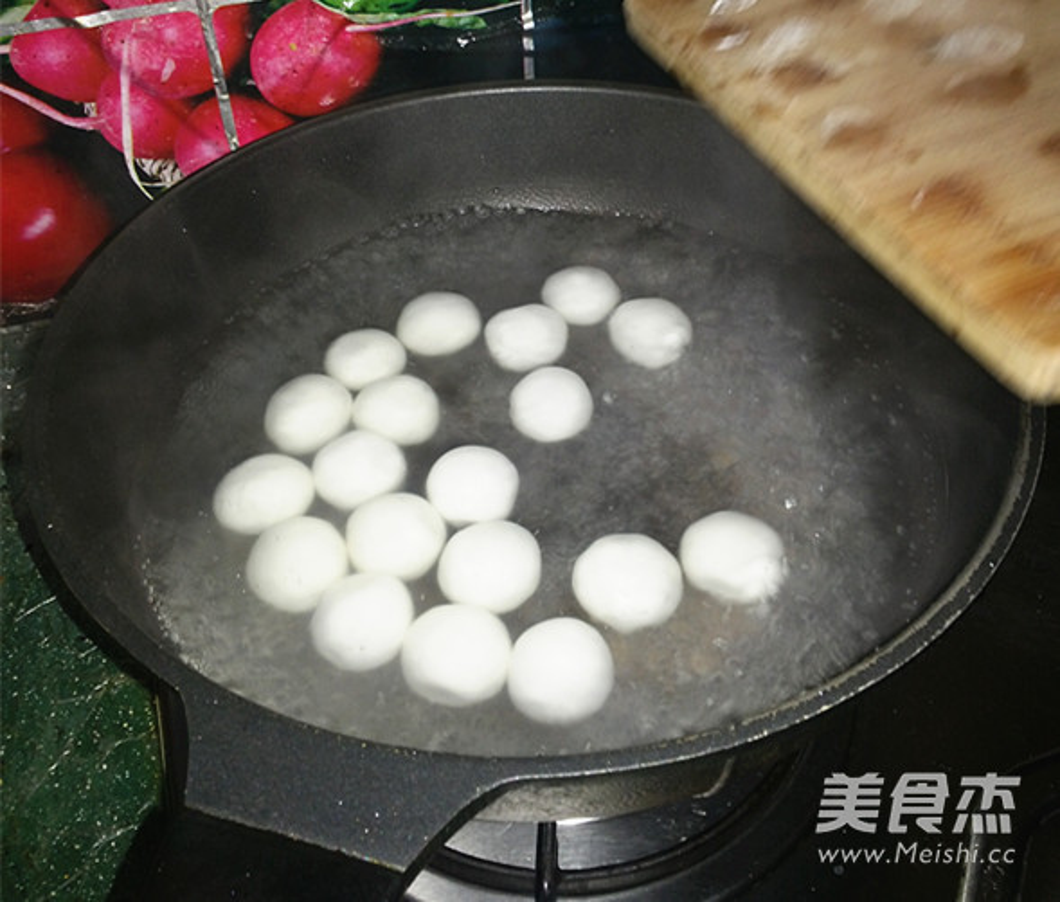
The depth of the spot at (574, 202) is 20.6 inches.
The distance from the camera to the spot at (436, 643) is 15.9 inches.
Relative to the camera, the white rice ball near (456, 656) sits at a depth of 15.8 inches.
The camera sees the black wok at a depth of 18.2 inches.
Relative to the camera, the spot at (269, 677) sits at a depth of 16.2 inches.
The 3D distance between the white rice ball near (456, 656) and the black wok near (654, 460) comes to 3.7 inches.
